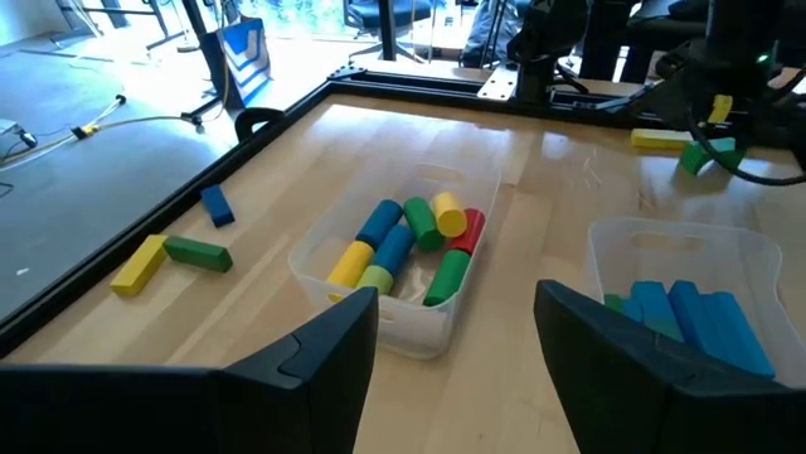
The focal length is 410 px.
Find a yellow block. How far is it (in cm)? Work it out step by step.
Location: (141, 266)
Edges: (120, 294), (164, 235)
Span in the image = sqrt((164 - 120)^2 + (294 - 235)^2) = 74 px
Real span ≈ 7.6 cm
Depth = focal length * real span / span in the image = 410 * 7.6 / 74 = 42.1 cm
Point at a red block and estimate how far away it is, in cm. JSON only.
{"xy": [466, 241], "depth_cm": 39.9}
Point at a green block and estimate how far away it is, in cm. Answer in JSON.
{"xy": [199, 254], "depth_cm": 42.8}
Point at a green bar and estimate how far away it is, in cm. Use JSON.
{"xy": [446, 273], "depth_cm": 37.1}
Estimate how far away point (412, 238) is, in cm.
42.1
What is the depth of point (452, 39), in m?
3.158
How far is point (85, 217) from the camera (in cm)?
200.2
